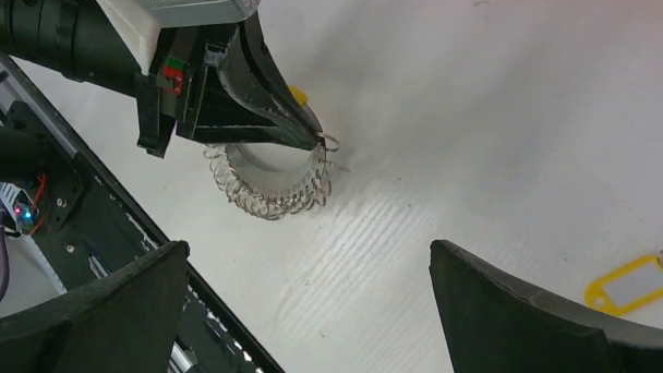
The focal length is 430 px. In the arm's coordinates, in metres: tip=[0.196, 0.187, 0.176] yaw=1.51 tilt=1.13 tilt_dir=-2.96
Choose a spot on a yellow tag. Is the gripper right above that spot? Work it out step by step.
Yellow tag: pixel (624, 284)
Where the gripper would land: (418, 262)
Error right in the picture ≈ 0.118 m
Error up in the picture ≈ -0.014 m
Picture right, in the arm's axes = (cos(yaw), sin(yaw)) = (cos(1.51), sin(1.51)) = (0.061, 0.998)
Picture up, in the arm's axes = (-sin(yaw), cos(yaw)) = (-0.998, 0.061)
Move = error right × picture right + error up × picture up = 0.118 × (0.061, 0.998) + (-0.014) × (-0.998, 0.061) = (0.021, 0.117) m
New position = tip + move = (0.196, 0.187) + (0.021, 0.117) = (0.217, 0.304) m
Length of the move = √(0.021² + 0.117²) = 0.119 m
Lined up (within 0.02 m)? 0.119 ≥ 0.02, so no
